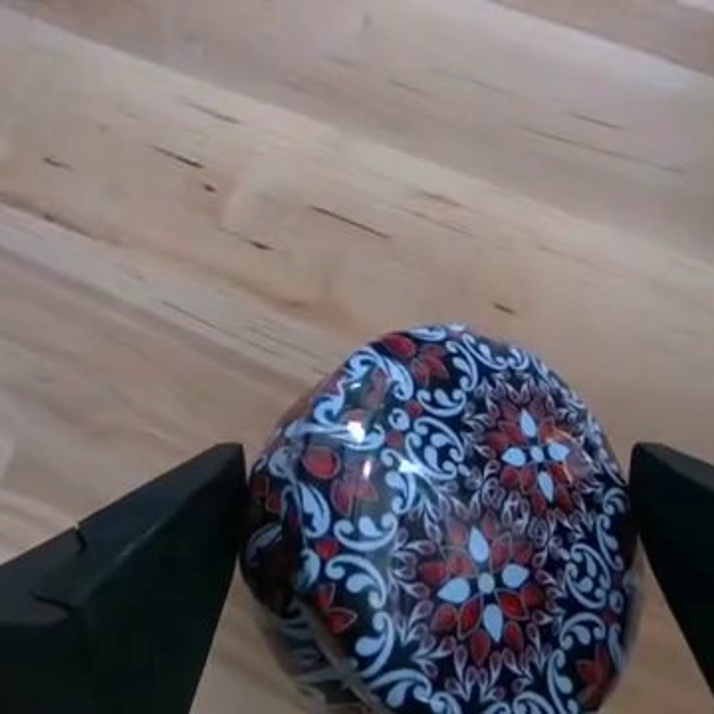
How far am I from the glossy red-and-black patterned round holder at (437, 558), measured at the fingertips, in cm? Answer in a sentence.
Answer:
From the fingertips, the distance to the glossy red-and-black patterned round holder at (437, 558) comes to 2.3 centimeters.
